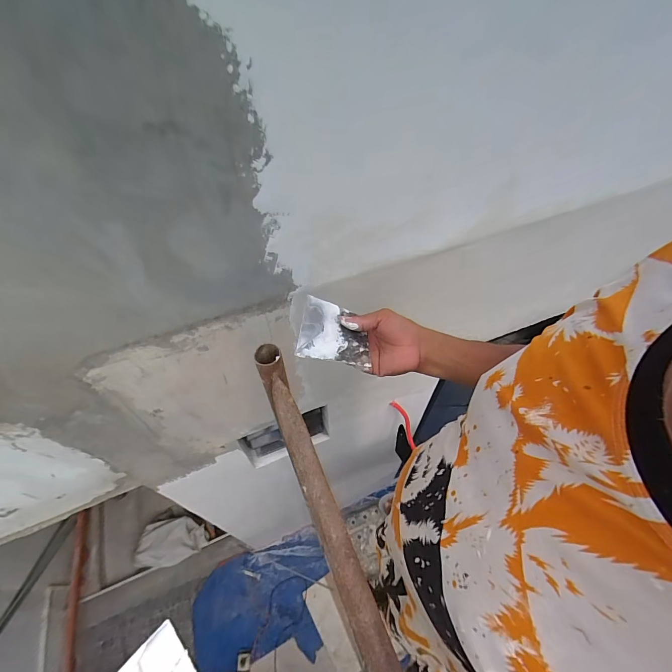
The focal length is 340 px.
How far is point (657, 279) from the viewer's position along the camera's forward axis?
0.24 metres

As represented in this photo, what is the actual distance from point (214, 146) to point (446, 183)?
0.44 meters

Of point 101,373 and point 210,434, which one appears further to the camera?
point 210,434

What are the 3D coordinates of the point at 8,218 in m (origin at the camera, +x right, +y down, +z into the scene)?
(-0.419, -0.150, 0.434)

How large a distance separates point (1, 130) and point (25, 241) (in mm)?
147

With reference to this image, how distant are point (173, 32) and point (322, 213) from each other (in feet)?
0.99

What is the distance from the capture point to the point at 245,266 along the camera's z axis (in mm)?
640

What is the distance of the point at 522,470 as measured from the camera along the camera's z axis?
0.774 feet

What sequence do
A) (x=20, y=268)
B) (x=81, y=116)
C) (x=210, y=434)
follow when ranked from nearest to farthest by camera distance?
(x=81, y=116), (x=20, y=268), (x=210, y=434)

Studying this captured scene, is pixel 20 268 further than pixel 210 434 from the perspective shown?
No

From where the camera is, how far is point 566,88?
62.6 centimetres

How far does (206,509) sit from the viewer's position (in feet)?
6.61

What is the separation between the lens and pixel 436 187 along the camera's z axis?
668mm

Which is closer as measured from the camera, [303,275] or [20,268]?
[20,268]

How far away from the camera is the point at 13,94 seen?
1.155 feet

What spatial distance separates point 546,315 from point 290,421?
1496 mm

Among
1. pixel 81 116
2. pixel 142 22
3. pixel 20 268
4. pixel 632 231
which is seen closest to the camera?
pixel 142 22

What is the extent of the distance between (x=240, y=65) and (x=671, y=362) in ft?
1.66

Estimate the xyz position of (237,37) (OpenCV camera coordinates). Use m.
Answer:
(-0.109, -0.331, 0.377)

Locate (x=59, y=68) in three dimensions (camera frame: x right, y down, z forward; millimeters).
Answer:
(-288, -279, 353)

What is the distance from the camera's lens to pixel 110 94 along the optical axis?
381mm

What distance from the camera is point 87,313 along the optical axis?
576 mm

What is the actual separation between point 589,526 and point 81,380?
83.5 centimetres
